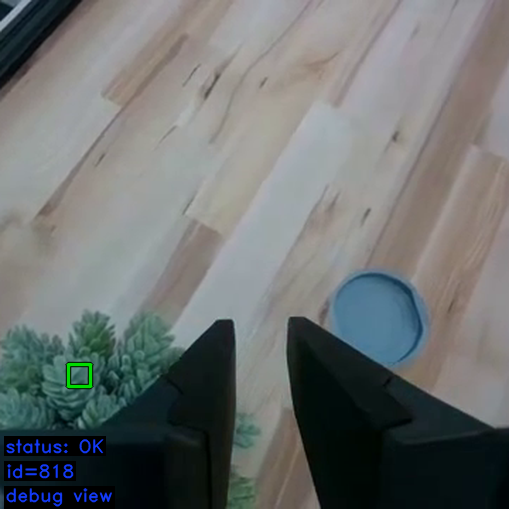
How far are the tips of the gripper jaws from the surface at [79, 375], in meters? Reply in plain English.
Looks like 0.096m.
